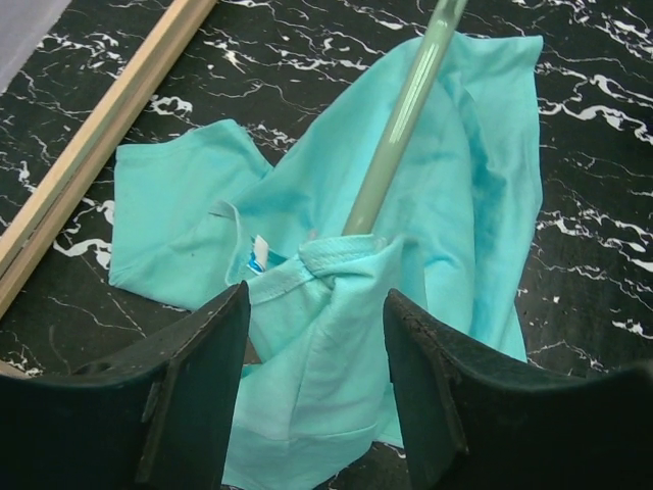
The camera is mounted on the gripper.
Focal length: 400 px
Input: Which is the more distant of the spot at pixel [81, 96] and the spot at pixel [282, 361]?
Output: The spot at pixel [81, 96].
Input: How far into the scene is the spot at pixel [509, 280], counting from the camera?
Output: That's 338 mm.
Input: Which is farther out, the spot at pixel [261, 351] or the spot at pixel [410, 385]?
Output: The spot at pixel [261, 351] is further.
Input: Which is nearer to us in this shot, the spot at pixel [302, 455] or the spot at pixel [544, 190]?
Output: Looks like the spot at pixel [302, 455].
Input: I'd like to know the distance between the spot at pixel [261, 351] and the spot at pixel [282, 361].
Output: About 18 mm apart.
